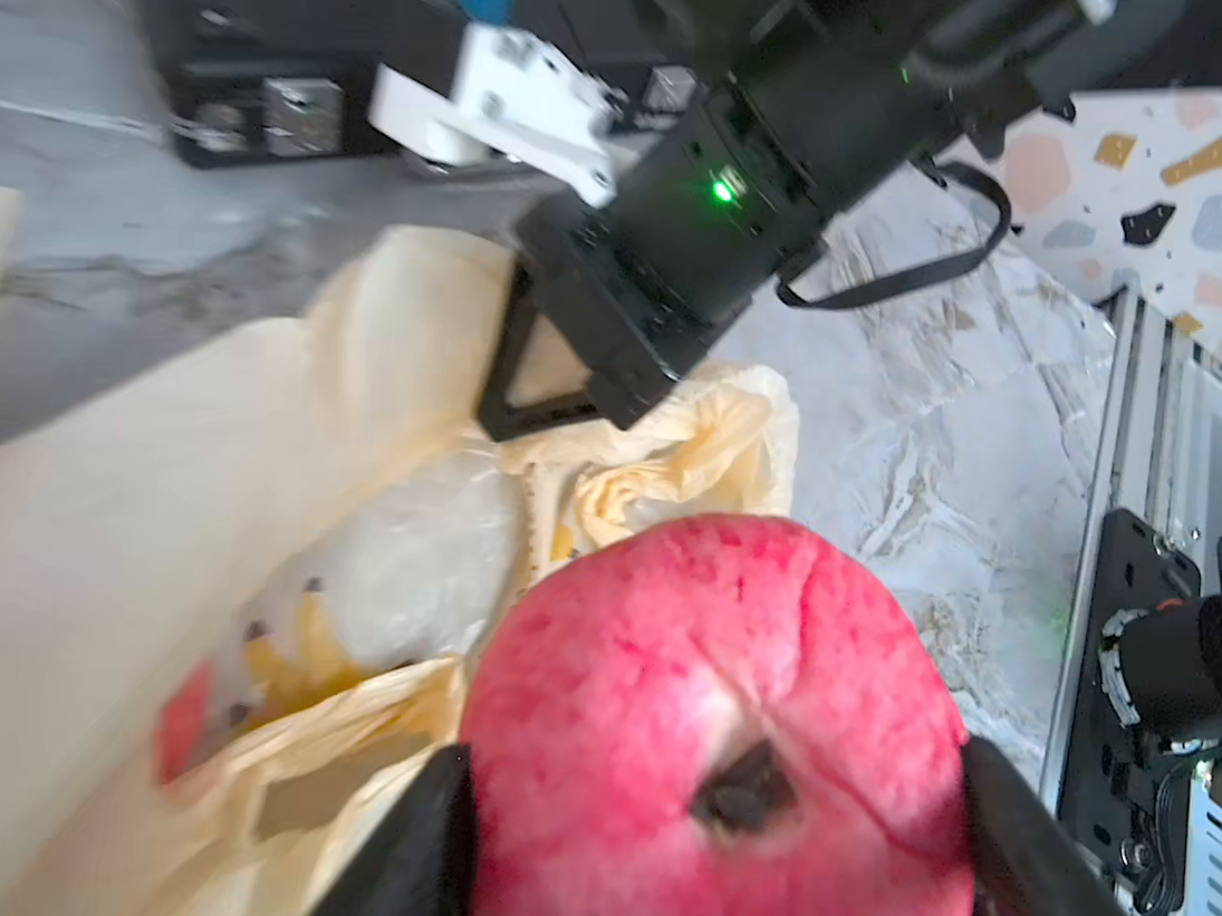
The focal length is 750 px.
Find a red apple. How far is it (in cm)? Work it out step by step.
Location: (711, 722)
Edges: (470, 757), (960, 757)
Apparent size = 960 - 470 = 490 px
Real size ≈ 5.4 cm
Distance from the camera = focal length × real size / apparent size = 750 × 5.4 / 490 = 8.3 cm
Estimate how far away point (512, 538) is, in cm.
32.9
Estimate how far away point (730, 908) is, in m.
0.072
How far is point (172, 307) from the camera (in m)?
0.318
